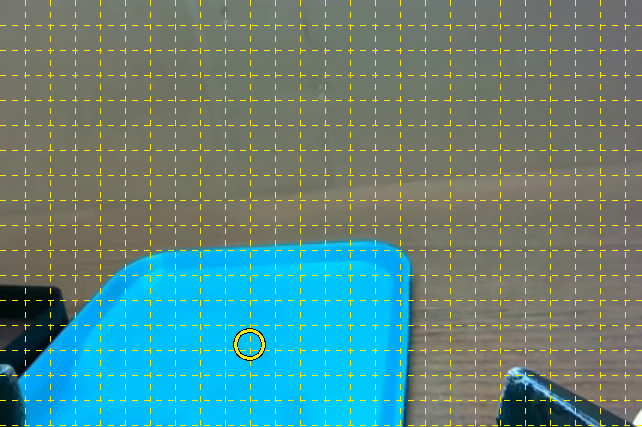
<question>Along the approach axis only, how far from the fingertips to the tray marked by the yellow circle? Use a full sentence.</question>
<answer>For the fingertips to be even with the tray marked by the yellow circle, the arm must advance 24.1 cm.</answer>
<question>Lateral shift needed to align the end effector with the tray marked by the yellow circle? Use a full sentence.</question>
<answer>Compared with the fingertips, the tray marked by the yellow circle sits off to the side by 0.9 cm left.</answer>
